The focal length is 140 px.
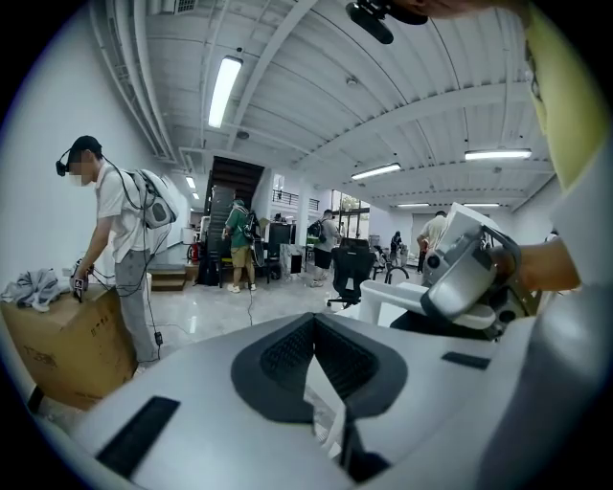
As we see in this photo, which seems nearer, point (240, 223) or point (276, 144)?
point (240, 223)

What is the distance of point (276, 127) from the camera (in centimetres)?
205.5

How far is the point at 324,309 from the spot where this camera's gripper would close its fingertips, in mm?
2091

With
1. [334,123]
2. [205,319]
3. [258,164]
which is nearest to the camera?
[205,319]

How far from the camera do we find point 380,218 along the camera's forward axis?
4860 millimetres

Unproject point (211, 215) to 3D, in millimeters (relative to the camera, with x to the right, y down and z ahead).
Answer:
(-2006, -577, 2606)

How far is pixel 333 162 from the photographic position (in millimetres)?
3127

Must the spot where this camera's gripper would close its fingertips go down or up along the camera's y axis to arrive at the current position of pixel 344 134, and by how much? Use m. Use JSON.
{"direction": "up", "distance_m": 1.917}

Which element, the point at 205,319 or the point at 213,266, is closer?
the point at 205,319

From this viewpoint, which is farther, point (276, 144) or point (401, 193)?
point (401, 193)

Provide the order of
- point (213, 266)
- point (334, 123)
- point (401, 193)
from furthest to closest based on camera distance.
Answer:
point (401, 193)
point (213, 266)
point (334, 123)

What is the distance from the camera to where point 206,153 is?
2.415 metres

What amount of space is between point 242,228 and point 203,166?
2.545 metres

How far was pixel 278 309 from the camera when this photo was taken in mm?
1863

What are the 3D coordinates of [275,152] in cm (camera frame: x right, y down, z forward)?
(-76.1, -205.4, 289.1)

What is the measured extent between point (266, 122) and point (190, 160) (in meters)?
2.055

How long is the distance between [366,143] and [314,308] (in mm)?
2983

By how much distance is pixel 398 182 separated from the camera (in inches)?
141.28

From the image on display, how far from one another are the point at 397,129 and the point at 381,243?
3809 mm

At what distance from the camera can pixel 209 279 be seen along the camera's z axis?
89.43 inches

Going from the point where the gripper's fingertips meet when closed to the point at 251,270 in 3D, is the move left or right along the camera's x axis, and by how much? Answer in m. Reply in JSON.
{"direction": "left", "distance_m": 0.999}

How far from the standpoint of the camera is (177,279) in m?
1.934

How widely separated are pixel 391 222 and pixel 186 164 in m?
6.392

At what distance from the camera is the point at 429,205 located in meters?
4.369

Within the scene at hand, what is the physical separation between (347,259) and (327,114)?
209.9 centimetres

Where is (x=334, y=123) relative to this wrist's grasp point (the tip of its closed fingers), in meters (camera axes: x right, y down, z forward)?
(0.394, -1.959, 1.779)

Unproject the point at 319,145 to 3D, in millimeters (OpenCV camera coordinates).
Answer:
(201, -1963, 2567)
